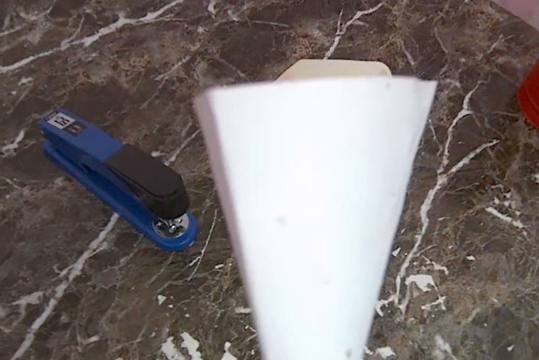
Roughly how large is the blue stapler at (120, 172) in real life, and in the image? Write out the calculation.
True size ≈ 14.7 cm
Edges: (49, 116), (197, 232)
Apparent size = √((197 − 49)² + (232 − 116)²) = 188 px
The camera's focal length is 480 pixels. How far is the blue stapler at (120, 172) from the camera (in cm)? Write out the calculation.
Depth = focal length × true size ÷ apparent size = 480 × 14.7 ÷ 188 = 37.5 cm
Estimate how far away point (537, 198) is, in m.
0.485
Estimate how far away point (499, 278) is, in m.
0.431
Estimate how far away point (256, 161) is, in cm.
6.8
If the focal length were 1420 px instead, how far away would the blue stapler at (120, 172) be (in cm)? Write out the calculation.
Depth = focal length × true size ÷ apparent size = 1420 × 14.7 ÷ 188 = 111.0 cm
